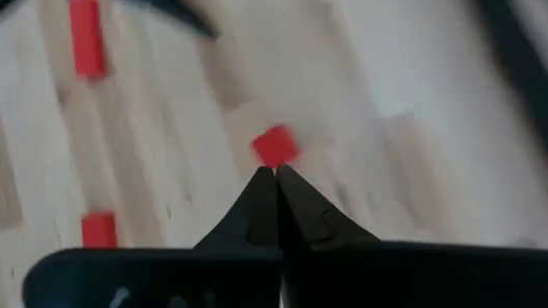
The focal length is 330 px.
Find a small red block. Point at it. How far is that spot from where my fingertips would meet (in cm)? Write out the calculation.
Where the fingertips would meet: pixel (267, 181), depth ≈ 10.9 cm
Small red block: pixel (275, 146), depth ≈ 29.8 cm
Forward = object depth − fingertip depth = 29.8 − 10.9 = 18.9 cm
Right of the fingertips ≈ 2.6 cm
Down from the fingertips ≈ 0.1 cm
Straight-line distance = √(forward² + right² + down²) = √(18.9² + 2.6² + 0.1²) = 19.1 cm
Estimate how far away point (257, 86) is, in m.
0.31
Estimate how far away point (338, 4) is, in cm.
28.9
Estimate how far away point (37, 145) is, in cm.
38.1
